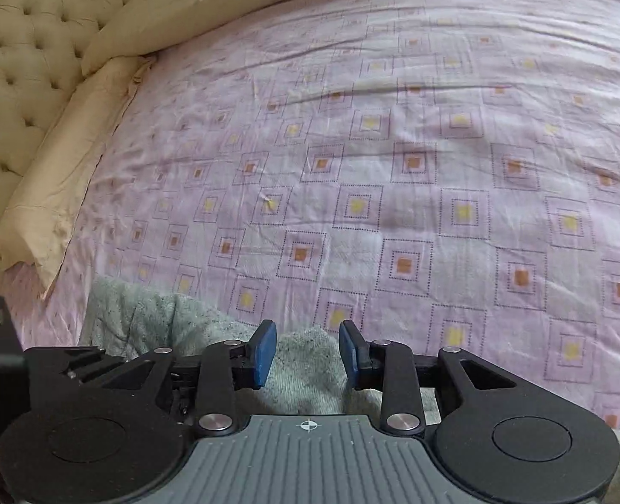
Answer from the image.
I need to know which of pixel (515, 26) and pixel (363, 375) is farther from the camera.
A) pixel (363, 375) B) pixel (515, 26)
B
What distance is pixel (57, 264) from the camera at?
A) 28.4cm B) 16.9cm C) 47.6cm D) 10.1cm
C
What's the 3D distance pixel (57, 264) to pixel (354, 105)?
A) 272.4cm B) 59.8cm C) 127.7cm D) 581.2cm
B
